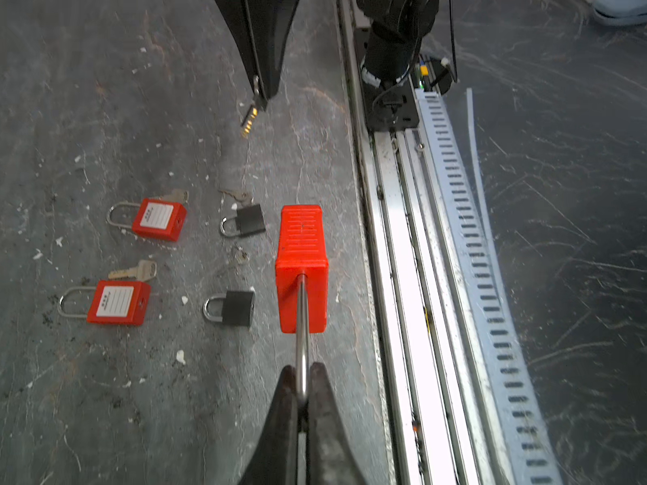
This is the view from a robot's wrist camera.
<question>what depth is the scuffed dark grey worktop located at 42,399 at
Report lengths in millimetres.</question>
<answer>241 mm</answer>
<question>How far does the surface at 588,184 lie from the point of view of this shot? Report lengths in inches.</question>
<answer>14.0 in</answer>
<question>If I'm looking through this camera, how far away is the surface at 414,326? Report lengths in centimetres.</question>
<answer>28.8 cm</answer>
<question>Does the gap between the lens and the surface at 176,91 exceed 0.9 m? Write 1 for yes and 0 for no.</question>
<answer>0</answer>
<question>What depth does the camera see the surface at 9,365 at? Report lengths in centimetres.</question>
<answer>24.8 cm</answer>
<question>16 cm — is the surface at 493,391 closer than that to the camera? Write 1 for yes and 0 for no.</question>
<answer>0</answer>
